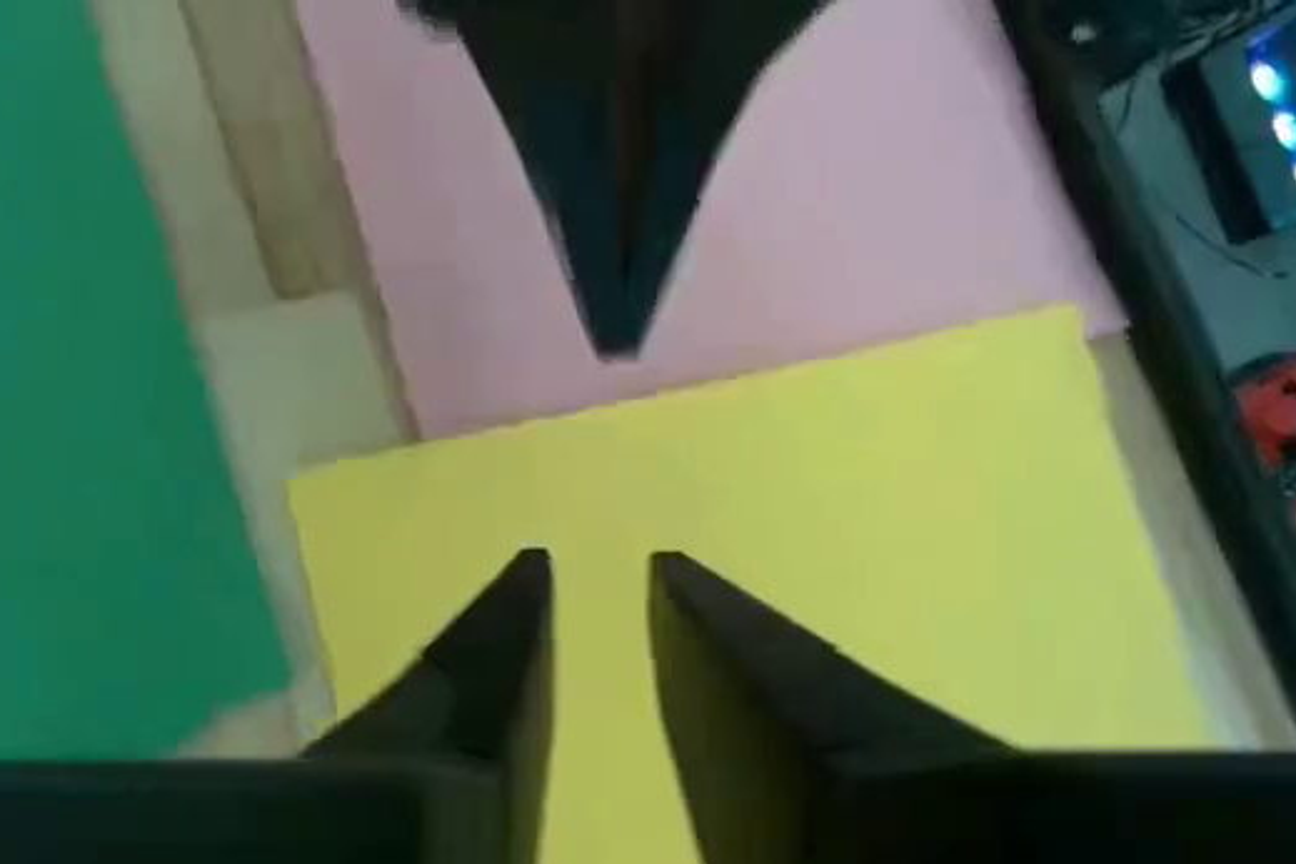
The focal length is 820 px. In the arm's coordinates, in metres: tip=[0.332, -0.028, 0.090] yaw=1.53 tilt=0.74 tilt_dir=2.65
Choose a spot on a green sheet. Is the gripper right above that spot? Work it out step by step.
Green sheet: pixel (1, 595)
Spot straight below the gripper: (428, 638)
Offset right in the picture ≈ -0.089 m
Offset up in the picture ≈ 0.005 m
Picture right, in the arm's axes = (cos(yaw), sin(yaw)) = (cos(1.53), sin(1.53)) = (0.041, 0.999)
Picture up, in the arm's axes = (-sin(yaw), cos(yaw)) = (-0.999, 0.041)
Move = offset right · picture right + offset up · picture up = -0.089 · (0.041, 0.999) + 0.005 · (-0.999, 0.041) = (-0.009, -0.089) m
Target = tip + move = (0.332, -0.028) + (-0.009, -0.089) = (0.323, -0.117) m
Distance to move = √((-0.009)² + (-0.089)²) = 0.089 m
Lined up (within 0.02 m)? 0.089 ≥ 0.02, so no
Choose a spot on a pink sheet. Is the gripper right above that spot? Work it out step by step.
Pink sheet: pixel (882, 228)
Spot straight below the gripper: (428, 638)
Offset right in the picture ≈ 0.162 m
Offset up in the picture ≈ 0.150 m
Picture right, in the arm's axes = (cos(yaw), sin(yaw)) = (cos(1.53), sin(1.53)) = (0.041, 0.999)
Picture up, in the arm's axes = (-sin(yaw), cos(yaw)) = (-0.999, 0.041)
Move = offset right · picture right + offset up · picture up = 0.162 · (0.041, 0.999) + 0.150 · (-0.999, 0.041) = (-0.143, 0.168) m
Target = tip + move = (0.332, -0.028) + (-0.143, 0.168) = (0.189, 0.140) m
Distance to move = √((-0.143)² + 0.168²) = 0.221 m
Lined up (within 0.02 m)? 0.221 ≥ 0.02, so no
